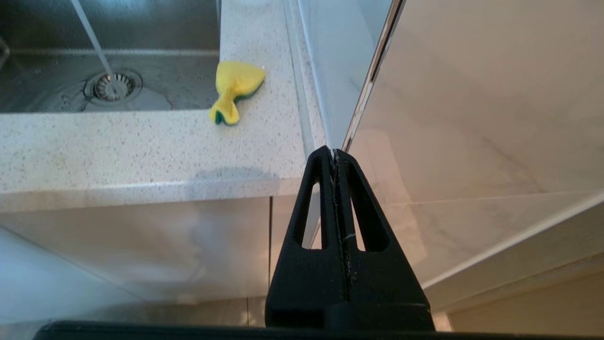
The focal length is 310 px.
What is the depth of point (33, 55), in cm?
66.9
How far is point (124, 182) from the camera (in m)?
0.304
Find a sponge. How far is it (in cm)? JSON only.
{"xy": [239, 76], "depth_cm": 36.2}
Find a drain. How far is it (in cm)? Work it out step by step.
Position in the image: (112, 89)
Opposite edges: (94, 90), (134, 84)
Span in pixels = √((134 − 94)² + (90 − 84)²) = 40 px
True span ≈ 8.2 cm
Depth = focal length × true span / span in pixels = 310 × 8.2 / 40 = 63.5 cm
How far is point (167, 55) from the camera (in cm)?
71.0
